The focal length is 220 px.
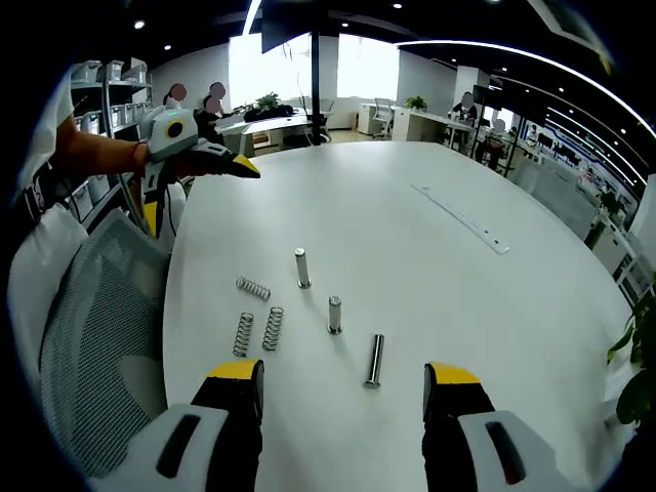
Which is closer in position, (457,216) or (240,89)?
(457,216)

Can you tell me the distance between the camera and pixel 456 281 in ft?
0.966

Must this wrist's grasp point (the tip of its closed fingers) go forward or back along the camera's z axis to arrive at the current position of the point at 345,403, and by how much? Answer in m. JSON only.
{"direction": "forward", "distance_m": 0.055}

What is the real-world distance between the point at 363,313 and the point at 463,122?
453.5cm

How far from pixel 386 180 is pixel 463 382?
53.8 centimetres

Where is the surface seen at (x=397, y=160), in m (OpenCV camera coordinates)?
(0.207, -0.355, 0.676)

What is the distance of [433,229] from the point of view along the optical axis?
387 mm

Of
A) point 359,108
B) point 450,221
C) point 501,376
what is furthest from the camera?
point 359,108

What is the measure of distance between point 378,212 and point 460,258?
0.181 metres

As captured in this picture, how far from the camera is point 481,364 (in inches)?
7.87

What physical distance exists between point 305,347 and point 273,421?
9.0 cm

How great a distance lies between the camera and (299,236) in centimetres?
35.8

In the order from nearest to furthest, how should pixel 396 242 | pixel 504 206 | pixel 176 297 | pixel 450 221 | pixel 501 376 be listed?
pixel 501 376
pixel 176 297
pixel 396 242
pixel 450 221
pixel 504 206

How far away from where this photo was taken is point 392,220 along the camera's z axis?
1.307 ft

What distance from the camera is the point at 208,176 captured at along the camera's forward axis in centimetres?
58.5

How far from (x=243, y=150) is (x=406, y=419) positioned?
215.4 cm

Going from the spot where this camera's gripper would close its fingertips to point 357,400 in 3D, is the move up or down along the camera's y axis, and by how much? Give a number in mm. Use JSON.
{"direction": "down", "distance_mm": 74}

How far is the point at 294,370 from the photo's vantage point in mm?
204

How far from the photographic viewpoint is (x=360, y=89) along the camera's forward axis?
3727 millimetres

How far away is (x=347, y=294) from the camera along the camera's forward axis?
0.909 ft

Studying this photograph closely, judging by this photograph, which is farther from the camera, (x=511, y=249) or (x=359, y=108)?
(x=359, y=108)

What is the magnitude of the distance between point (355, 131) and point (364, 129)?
35.4 cm

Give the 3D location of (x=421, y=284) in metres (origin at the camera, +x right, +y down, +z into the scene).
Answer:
(0.119, 0.031, 0.290)

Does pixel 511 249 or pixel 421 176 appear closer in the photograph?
pixel 511 249

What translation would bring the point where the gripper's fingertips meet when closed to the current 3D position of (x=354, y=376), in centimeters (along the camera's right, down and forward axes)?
(1.3, 5.5, 7.6)

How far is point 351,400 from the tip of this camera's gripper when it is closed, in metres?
0.094

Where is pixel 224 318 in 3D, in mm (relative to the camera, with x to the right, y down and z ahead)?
(-142, 70, 242)
